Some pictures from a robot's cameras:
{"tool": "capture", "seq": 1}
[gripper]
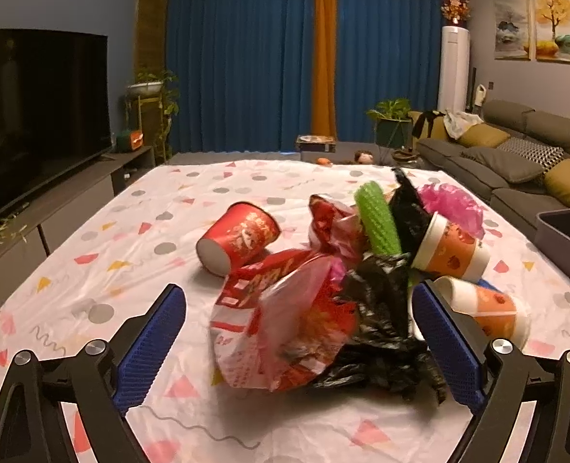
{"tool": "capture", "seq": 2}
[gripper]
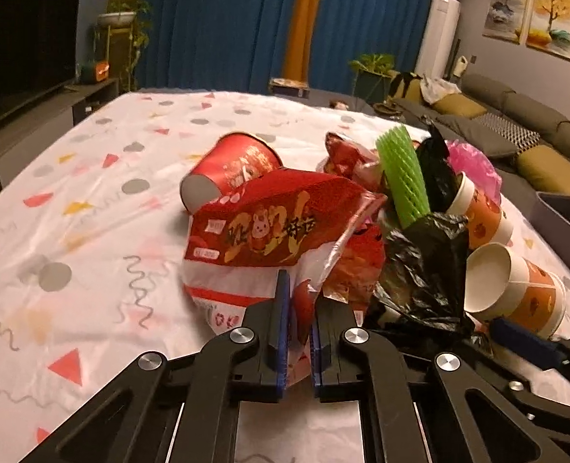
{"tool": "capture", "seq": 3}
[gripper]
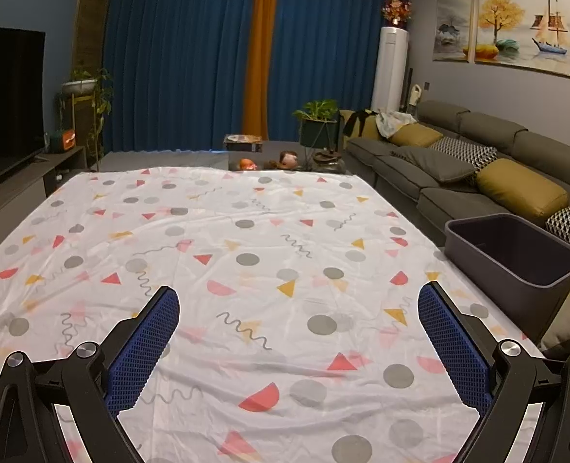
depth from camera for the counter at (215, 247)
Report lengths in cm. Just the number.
42.3
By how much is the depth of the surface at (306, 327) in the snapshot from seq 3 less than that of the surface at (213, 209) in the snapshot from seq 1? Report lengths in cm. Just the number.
18.8
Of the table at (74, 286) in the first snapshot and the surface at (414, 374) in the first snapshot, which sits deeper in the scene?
table at (74, 286) in the first snapshot
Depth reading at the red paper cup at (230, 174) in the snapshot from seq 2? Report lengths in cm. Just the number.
23.9
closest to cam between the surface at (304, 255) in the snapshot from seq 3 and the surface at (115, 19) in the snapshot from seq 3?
surface at (304, 255) in the snapshot from seq 3
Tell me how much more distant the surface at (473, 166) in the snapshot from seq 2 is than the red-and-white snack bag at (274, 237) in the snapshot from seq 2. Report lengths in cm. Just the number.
15.7
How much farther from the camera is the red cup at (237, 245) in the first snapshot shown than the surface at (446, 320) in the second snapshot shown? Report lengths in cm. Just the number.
16.1
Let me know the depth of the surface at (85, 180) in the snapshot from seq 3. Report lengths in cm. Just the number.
60.2
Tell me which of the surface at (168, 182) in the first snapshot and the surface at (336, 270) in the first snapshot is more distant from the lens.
surface at (168, 182) in the first snapshot
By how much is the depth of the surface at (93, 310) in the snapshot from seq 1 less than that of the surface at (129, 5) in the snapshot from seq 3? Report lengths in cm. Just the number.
193.8
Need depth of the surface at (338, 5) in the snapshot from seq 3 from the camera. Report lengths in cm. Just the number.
264.6
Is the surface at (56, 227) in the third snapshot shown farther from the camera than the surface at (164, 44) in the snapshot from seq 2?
no
